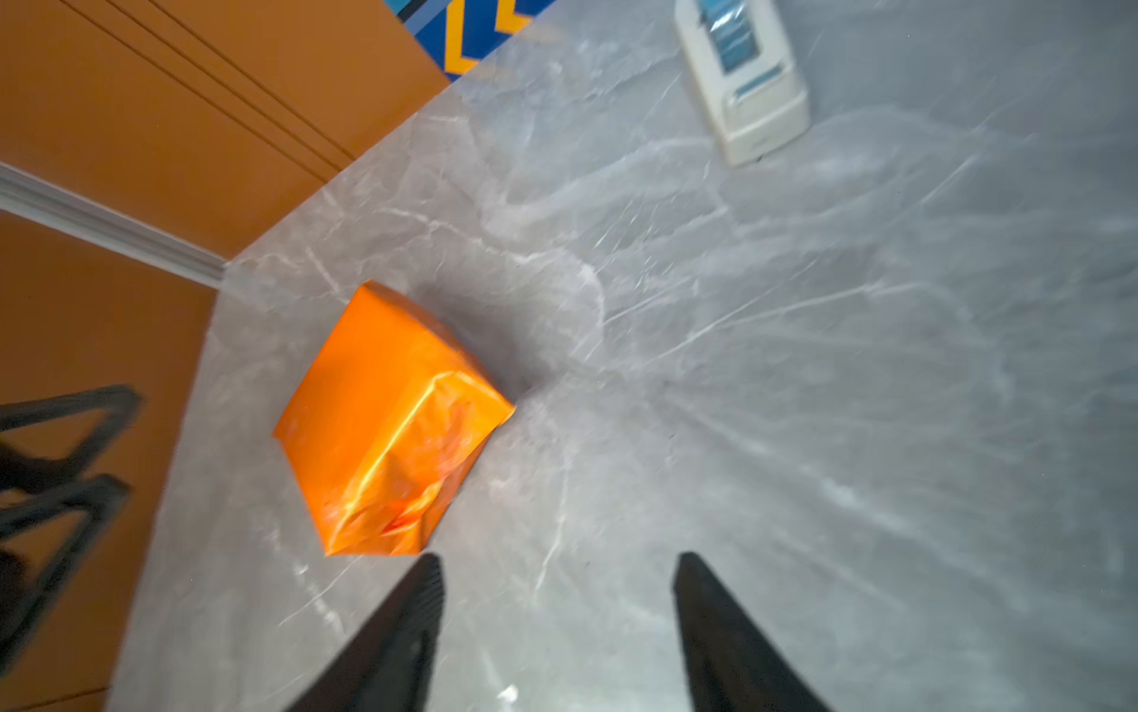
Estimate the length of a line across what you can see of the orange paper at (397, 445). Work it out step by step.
Real size: about 14.9 cm
Endpoints: (301, 383), (459, 486)
Size in the image = sqrt((459 - 301)^2 + (486 - 383)^2) = 189 px
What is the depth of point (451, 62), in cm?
51.6
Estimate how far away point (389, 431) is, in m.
0.25
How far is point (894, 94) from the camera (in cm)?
23.3
